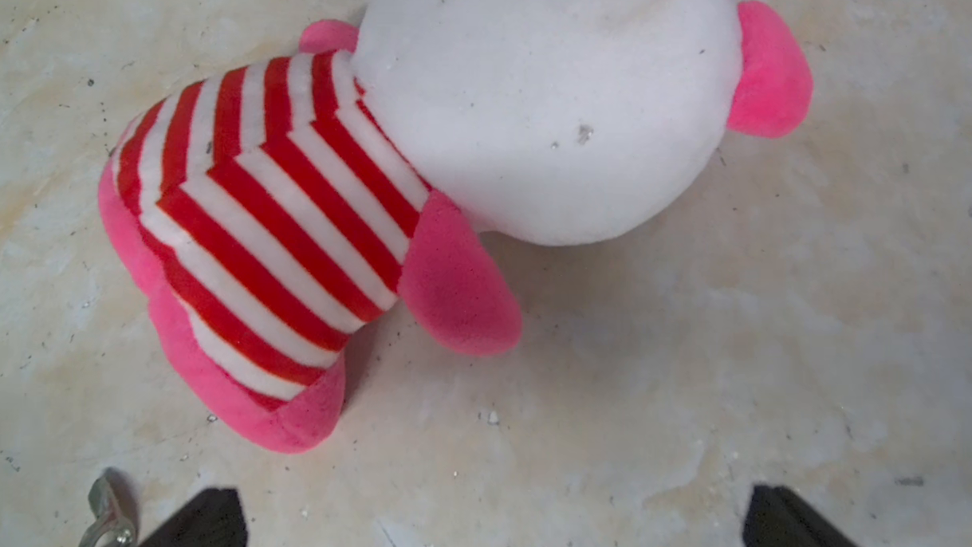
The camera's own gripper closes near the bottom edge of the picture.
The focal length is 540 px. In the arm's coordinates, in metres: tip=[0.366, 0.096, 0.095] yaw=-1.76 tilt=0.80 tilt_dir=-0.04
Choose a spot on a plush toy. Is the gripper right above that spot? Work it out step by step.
Plush toy: pixel (436, 120)
Going straight down, the gripper lands at: (514, 468)
Offset right in the image ~ -0.013 m
Offset up in the image ~ 0.081 m
Image right, in the arm's axes = (cos(yaw), sin(yaw)) = (cos(-1.76), sin(-1.76)) = (-0.188, -0.982)
Image up, in the arm's axes = (-sin(yaw), cos(yaw)) = (0.982, -0.188)
Move = offset right * image right + offset up * image up = -0.013 * (-0.188, -0.982) + 0.081 * (0.982, -0.188) = (0.082, -0.002) m
New position = tip + move = (0.366, 0.096) + (0.082, -0.002) = (0.448, 0.094) m
Length of the move = sqrt(0.082**2 + (-0.002)**2) = 0.082 m
Lined up (within 0.02 m)? 0.082 >= 0.02, so no
